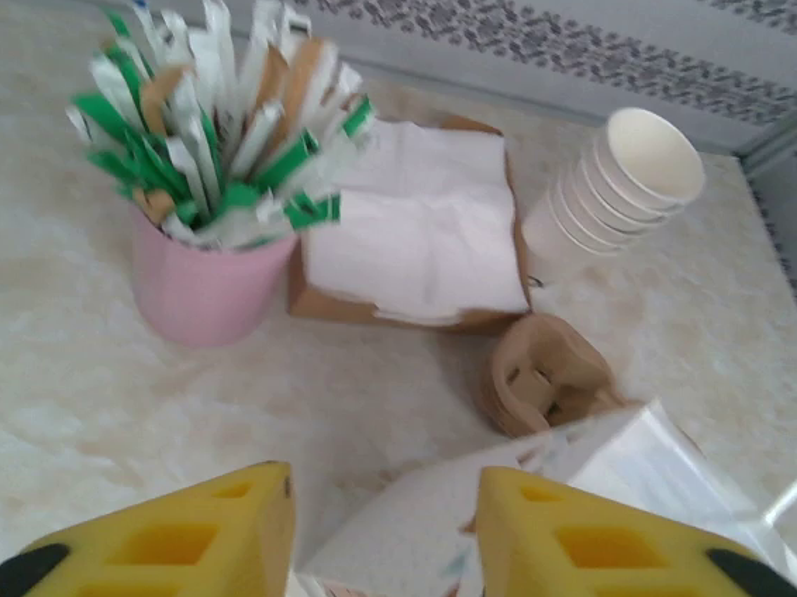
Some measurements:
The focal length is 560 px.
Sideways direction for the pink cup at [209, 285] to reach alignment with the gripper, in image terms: right.
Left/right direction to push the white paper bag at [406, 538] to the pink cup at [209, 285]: left.
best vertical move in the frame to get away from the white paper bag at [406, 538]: up
